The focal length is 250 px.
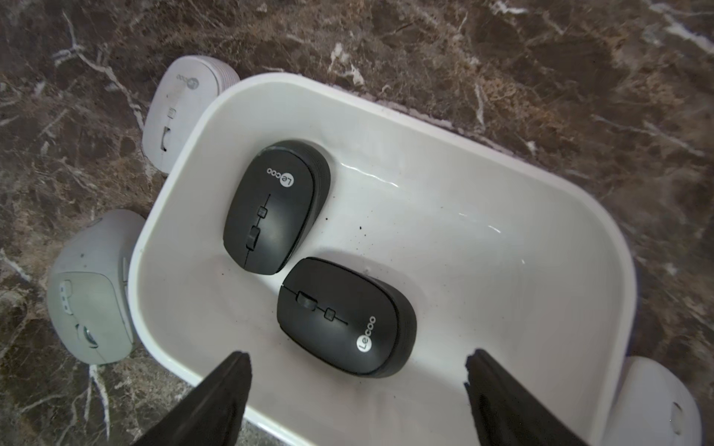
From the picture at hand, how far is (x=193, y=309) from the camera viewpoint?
0.150 meters

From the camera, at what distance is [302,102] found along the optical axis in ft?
0.513

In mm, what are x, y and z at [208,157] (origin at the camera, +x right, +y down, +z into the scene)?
(-91, -39, 157)

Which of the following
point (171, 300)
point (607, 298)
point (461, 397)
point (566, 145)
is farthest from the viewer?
point (566, 145)

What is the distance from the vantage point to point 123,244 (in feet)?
0.592

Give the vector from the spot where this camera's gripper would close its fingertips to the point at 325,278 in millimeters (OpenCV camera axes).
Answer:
(-20, -17, 71)

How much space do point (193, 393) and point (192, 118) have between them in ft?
0.632

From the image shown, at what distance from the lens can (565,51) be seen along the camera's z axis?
20.8 cm

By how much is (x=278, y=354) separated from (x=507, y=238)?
0.588ft

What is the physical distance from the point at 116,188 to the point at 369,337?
0.247 m

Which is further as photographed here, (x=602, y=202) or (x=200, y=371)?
(x=602, y=202)

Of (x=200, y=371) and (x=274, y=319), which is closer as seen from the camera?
(x=200, y=371)

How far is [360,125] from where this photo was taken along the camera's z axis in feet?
0.509

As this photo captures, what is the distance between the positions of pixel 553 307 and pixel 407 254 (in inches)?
3.71

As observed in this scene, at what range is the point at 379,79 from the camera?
217mm

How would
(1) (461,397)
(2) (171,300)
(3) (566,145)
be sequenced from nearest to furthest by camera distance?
(2) (171,300) → (1) (461,397) → (3) (566,145)

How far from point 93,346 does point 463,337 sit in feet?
0.862

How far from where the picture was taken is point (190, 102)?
0.640 ft

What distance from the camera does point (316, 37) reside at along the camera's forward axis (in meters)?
0.227

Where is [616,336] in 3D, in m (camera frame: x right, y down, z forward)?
(0.122, 0.049, 0.116)

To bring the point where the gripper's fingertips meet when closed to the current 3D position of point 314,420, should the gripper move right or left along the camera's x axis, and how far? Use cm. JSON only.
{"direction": "left", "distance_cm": 2.2}

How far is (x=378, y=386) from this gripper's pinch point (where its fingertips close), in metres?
0.092

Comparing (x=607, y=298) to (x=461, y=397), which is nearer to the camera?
(x=607, y=298)

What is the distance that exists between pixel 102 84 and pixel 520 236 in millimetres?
385

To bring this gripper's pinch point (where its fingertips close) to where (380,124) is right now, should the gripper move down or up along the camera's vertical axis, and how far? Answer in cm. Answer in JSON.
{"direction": "up", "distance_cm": 10.5}

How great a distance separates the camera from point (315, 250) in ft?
0.638

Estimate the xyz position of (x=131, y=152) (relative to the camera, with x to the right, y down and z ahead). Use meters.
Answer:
(-0.200, -0.059, 0.224)
